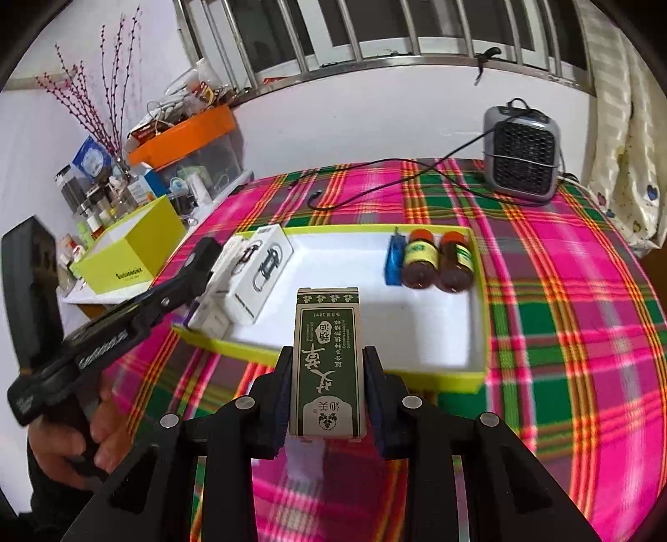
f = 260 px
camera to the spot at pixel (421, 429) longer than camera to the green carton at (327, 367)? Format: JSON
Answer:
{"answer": false}
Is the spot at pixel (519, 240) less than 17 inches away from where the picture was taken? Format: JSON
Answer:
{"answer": true}
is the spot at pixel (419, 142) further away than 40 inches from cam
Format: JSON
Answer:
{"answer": false}
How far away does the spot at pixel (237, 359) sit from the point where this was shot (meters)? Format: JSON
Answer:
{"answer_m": 0.222}
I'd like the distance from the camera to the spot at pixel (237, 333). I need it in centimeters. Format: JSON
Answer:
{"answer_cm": 24.1}
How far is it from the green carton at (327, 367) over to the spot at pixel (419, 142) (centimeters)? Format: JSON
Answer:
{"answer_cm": 63.8}
